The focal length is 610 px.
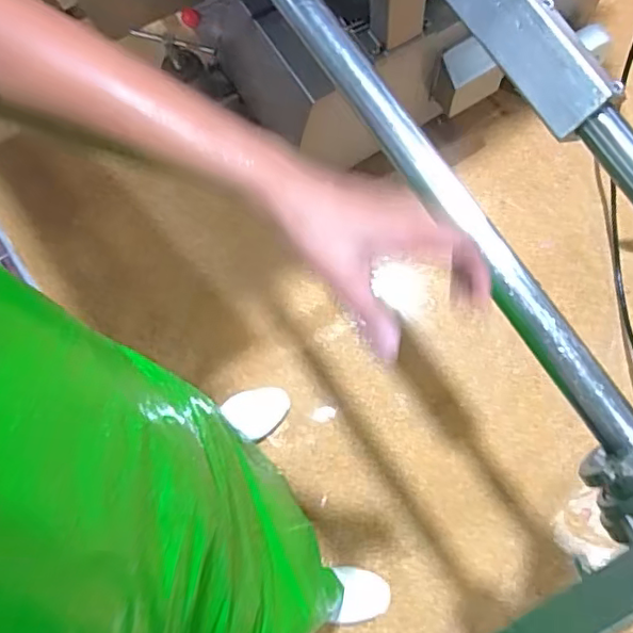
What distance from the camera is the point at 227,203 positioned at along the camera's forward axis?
61.53 inches

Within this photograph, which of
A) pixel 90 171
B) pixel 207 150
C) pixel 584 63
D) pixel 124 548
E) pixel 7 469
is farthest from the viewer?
pixel 90 171

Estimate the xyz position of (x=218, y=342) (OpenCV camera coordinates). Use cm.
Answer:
(-21.0, 5.1, 150.7)

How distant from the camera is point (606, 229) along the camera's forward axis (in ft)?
4.63

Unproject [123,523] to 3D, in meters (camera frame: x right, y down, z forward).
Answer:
(-0.089, 0.098, 0.333)

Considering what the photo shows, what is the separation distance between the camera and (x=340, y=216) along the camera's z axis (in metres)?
0.38

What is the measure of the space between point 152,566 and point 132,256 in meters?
1.30

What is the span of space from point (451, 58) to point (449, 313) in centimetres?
61.2

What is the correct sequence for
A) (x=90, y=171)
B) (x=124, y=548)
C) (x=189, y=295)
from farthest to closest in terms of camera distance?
(x=90, y=171) → (x=189, y=295) → (x=124, y=548)

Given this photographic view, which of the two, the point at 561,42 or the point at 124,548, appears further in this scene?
the point at 561,42

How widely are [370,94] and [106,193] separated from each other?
4.314 ft

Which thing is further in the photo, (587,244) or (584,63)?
(587,244)

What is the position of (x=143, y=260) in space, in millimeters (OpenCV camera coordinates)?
(-401, -147, 1587)

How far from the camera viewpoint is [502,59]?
0.49 meters

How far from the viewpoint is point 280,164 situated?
390mm

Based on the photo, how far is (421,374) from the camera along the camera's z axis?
1430 mm

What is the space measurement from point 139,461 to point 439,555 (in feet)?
3.82

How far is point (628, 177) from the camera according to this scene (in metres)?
0.47

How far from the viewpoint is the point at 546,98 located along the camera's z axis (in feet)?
1.54

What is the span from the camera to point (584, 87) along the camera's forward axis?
443mm

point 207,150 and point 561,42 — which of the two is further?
point 561,42

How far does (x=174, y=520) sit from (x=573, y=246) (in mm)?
1321

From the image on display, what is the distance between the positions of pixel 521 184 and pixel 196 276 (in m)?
0.85
